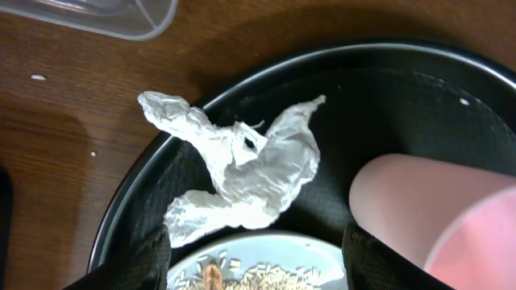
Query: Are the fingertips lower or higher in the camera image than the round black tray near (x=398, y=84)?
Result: Lower.
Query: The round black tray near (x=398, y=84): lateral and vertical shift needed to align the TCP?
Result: 9.2 centimeters right and 3.3 centimeters up.
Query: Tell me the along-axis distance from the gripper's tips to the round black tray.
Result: 10.0 centimeters.
